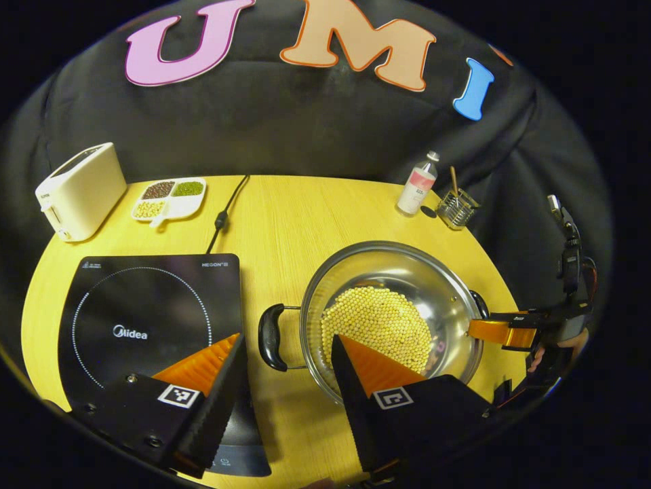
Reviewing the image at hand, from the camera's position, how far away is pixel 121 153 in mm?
303

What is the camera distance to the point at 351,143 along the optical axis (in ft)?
1.606

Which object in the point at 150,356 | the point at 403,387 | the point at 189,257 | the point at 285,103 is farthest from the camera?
the point at 285,103

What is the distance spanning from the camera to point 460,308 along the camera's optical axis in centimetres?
26.9

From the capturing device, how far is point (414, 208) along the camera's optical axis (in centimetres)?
49.5

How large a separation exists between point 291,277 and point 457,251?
414mm

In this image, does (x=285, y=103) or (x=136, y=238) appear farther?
(x=285, y=103)

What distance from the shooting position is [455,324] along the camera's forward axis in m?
0.263

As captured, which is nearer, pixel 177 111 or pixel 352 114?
pixel 177 111

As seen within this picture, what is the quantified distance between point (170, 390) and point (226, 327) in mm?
144

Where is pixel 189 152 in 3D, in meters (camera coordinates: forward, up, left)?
(0.393, 0.252, 0.307)

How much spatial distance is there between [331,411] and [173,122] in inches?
25.27

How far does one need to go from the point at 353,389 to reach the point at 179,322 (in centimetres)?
18.5

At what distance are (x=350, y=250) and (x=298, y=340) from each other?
14.3 centimetres

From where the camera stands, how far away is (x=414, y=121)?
1.472 feet

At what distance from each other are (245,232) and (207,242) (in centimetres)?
7.1

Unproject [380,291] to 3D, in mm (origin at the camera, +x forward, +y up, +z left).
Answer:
(303, -77, -82)

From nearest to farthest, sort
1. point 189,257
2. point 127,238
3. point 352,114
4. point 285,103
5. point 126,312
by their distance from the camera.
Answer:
point 126,312 → point 189,257 → point 127,238 → point 285,103 → point 352,114

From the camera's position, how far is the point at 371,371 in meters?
0.098

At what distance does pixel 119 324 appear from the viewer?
0.138m

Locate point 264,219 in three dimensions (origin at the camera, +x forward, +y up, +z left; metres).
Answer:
(0.394, 0.054, 0.113)

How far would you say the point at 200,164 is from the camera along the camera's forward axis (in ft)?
1.404

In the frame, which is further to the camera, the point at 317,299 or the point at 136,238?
the point at 136,238
